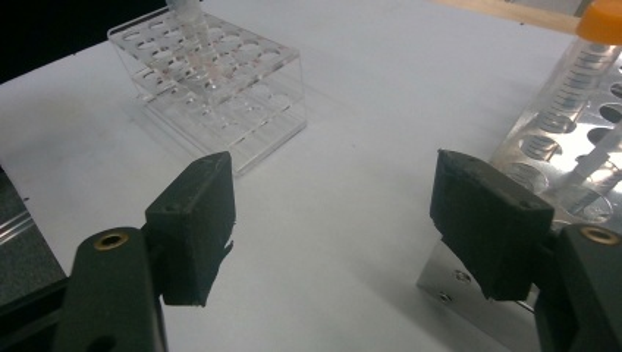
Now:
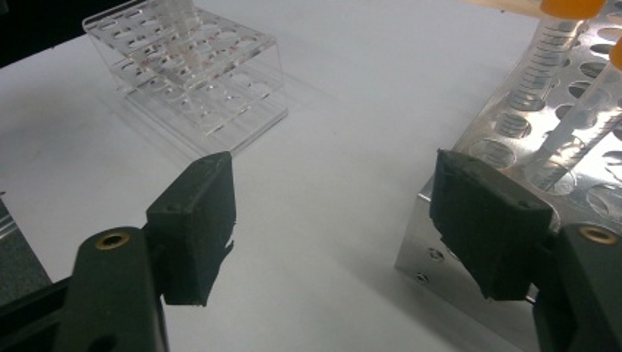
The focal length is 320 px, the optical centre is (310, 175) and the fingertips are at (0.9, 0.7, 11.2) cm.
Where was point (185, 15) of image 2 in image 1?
[208, 26]
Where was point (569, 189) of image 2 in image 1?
[601, 214]
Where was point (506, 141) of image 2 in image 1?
[537, 164]
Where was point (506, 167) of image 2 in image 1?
[537, 191]
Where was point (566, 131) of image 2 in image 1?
[600, 156]
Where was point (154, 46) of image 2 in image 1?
[178, 57]
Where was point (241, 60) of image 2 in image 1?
[264, 74]
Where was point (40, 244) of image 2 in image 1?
[60, 248]
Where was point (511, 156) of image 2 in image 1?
[539, 177]
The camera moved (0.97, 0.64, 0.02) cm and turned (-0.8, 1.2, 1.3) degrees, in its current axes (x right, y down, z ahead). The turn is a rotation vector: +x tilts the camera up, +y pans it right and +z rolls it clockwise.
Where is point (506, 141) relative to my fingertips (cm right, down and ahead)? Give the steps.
In image 1: (537, 164)
Lens distortion: small
Without the rotation = (537, 164) rotated by (0.8, -1.2, -1.3) degrees = (527, 155)
Parallax in x = 527 − 506 = 21 px
Pixels from centre = 527 − 310 = 217 px
Depth = (focal length × move right − pixels from centre × move ahead) / parallax = (320 × 0.97 − 217 × 0.02) / 21 = (310.4 − 4.34) / 21 = 306.06 / 21 = 14.6 cm
Right of the camera = (x − centre x) × depth / focal length = (506 − 310) × 14.6 / 320 = 8.9 cm
Down from the camera = (y − centre y) × depth / focal length = (141 − 175) × 14.6 / 320 = -1.6 cm
From the fingertips = (right, down, depth) − fingertips = (8.9, -1.6, 14.6) − (0.9, 0.7, 11.2) = (8.0, -2.3, 3.4) cm
Would the fingertips close on that exact spot? no
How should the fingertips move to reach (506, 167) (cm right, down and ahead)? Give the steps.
In image 1: (537, 191)
Lens distortion: small
Without the rotation = (537, 191) rotated by (0.8, -1.2, -1.3) degrees = (527, 181)
Parallax in x = 527 − 506 = 21 px
Pixels from centre = 527 − 310 = 217 px
Depth = (focal length × move right − pixels from centre × move ahead) / parallax = (320 × 0.97 − 217 × 0.02) / 21 = (310.4 − 4.34) / 21 = 306.06 / 21 = 14.6 cm
Right of the camera = (x − centre x) × depth / focal length = (506 − 310) × 14.6 / 320 = 8.9 cm
Down from the camera = (y − centre y) × depth / focal length = (167 − 175) × 14.6 / 320 = -0.4 cm
From the fingertips = (right, down, depth) − fingertips = (8.9, -0.4, 14.6) − (0.9, 0.7, 11.2) = (8.0, -1.1, 3.4) cm
Would the fingertips close on that exact spot? no
